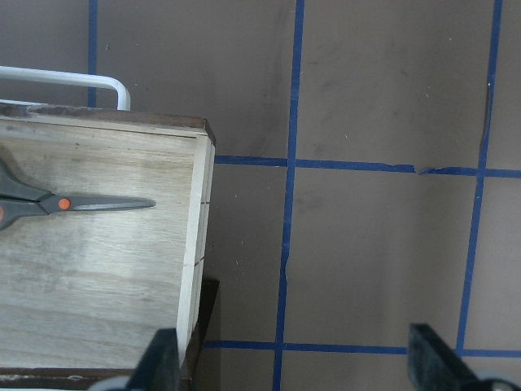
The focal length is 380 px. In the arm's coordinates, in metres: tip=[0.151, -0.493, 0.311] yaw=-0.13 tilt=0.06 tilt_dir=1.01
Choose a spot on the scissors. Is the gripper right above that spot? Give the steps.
Scissors: pixel (22, 199)
Going straight down, the gripper lands at: (268, 229)
Offset right in the picture ≈ -0.229 m
Offset up in the picture ≈ 0.050 m
Picture right, in the arm's axes = (cos(yaw), sin(yaw)) = (cos(-0.13), sin(-0.13)) = (0.992, -0.130)
Picture up, in the arm's axes = (-sin(yaw), cos(yaw)) = (0.130, 0.992)
Move = offset right · picture right + offset up · picture up = -0.229 · (0.992, -0.130) + 0.050 · (0.130, 0.992) = (-0.221, 0.079) m
New position = tip + move = (0.151, -0.493) + (-0.221, 0.079) = (-0.070, -0.414) m
Length of the move = √((-0.221)² + 0.079²) = 0.235 m
Lined up (within 0.02 m)? 0.235 ≥ 0.02, so no
